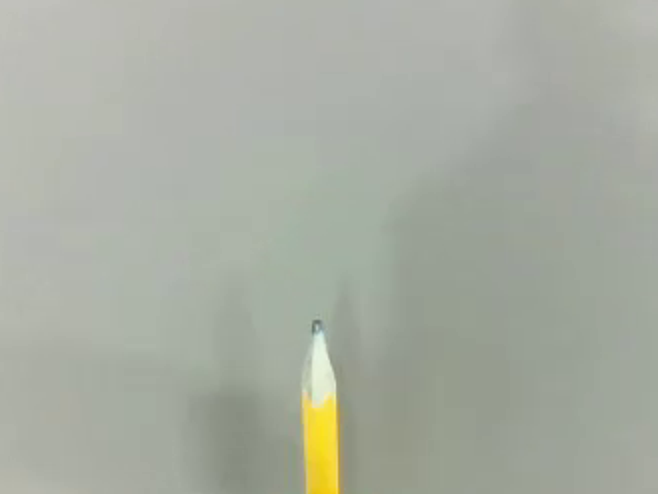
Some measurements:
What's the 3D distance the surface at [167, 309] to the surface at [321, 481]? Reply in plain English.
distance from the surface at [167, 309] to the surface at [321, 481] is roughly 57 millimetres
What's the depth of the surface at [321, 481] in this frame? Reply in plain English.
The camera sees the surface at [321, 481] at a depth of 133 millimetres.
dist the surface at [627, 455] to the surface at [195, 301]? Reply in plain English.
As the crow flies, the surface at [627, 455] to the surface at [195, 301] is 112 millimetres.
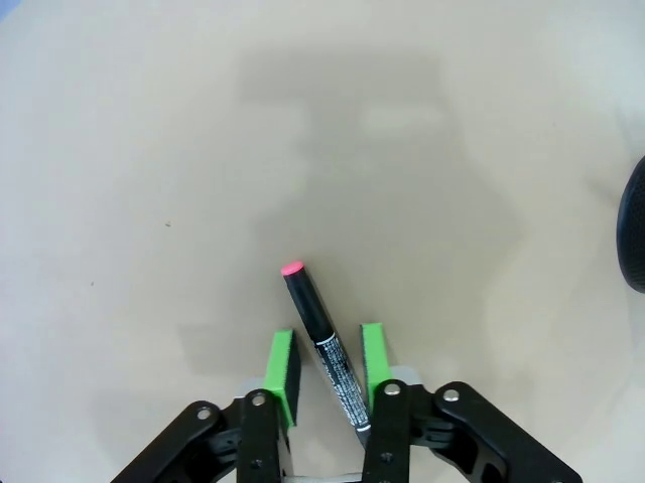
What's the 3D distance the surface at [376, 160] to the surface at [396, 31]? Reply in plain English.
distance from the surface at [376, 160] to the surface at [396, 31] is roughly 53 millimetres
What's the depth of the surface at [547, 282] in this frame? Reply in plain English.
The camera sees the surface at [547, 282] at a depth of 148 millimetres.
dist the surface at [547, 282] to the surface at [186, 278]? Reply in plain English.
As the crow flies, the surface at [547, 282] to the surface at [186, 278] is 164 millimetres.
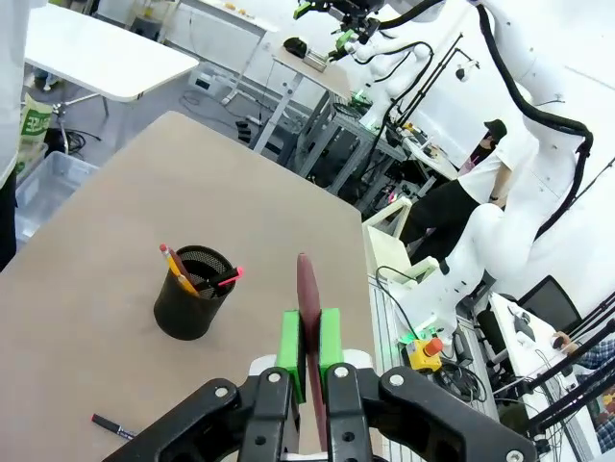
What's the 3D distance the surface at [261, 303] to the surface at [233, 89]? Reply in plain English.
distance from the surface at [261, 303] to the surface at [233, 89] is roughly 3700 millimetres
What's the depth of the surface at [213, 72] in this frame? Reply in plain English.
The camera sees the surface at [213, 72] at a depth of 3613 millimetres.
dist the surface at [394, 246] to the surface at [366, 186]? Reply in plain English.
As the crow flies, the surface at [394, 246] to the surface at [366, 186] is 1525 millimetres.
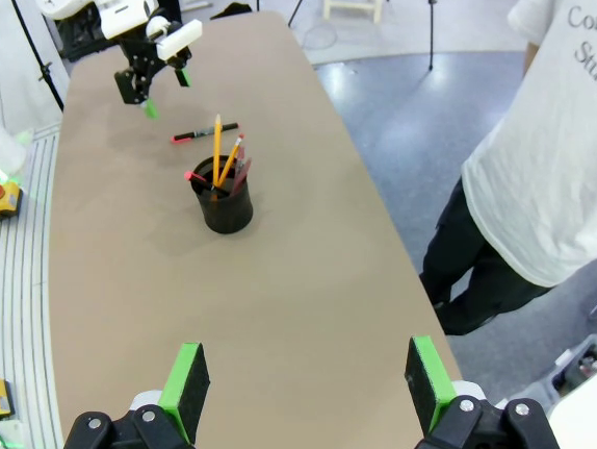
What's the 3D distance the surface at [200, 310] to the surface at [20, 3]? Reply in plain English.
distance from the surface at [200, 310] to the surface at [20, 3] is roughly 1922 millimetres
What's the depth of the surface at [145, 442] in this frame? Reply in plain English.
The camera sees the surface at [145, 442] at a depth of 83 millimetres.
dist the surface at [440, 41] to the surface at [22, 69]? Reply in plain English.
As the crow flies, the surface at [440, 41] to the surface at [22, 69] is 2828 millimetres.
